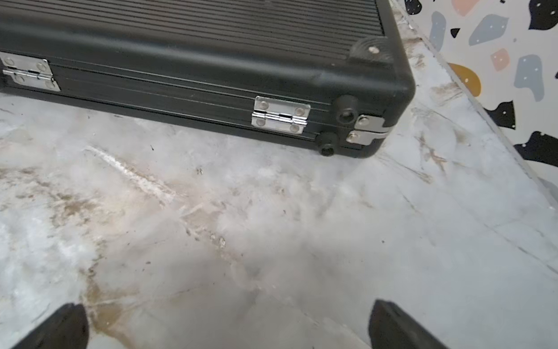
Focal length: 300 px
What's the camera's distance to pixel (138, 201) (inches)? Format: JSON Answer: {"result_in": 6.6}
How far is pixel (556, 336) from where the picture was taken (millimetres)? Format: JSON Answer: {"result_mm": 181}
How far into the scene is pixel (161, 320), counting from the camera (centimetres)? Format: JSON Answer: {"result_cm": 14.1}
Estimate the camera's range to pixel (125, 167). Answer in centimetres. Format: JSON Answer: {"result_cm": 17.8}
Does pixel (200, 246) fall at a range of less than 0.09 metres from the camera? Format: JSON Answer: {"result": false}
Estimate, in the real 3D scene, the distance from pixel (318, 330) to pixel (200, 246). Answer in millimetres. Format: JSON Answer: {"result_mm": 69}
